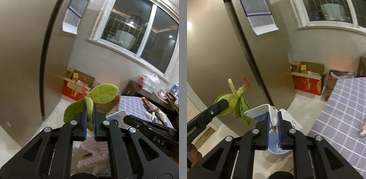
How big is the depth gap between the red box at pixel x=307, y=84 and the pale blue bin at pixel x=278, y=149? Use cm. Roughly is fine. Digits only.

46

How big is the depth gap between the tiled floor at pixel x=307, y=101 and pixel x=248, y=72? Use cm. Roughly is fine. Digits only.

58

How big is the depth gap between the tall brown fridge at pixel x=215, y=55 and the crumpled white carton at pixel x=270, y=113? Use cm. Roughly is fine. Digits only.

27

How big is the depth gap between pixel x=249, y=30 and pixel x=288, y=128? Use cm. Roughly is fine. Digits only.

41

So how far is pixel x=278, y=70 from the tiled floor at pixel x=307, y=101? Use cm. Roughly is fine. Digits only.

63

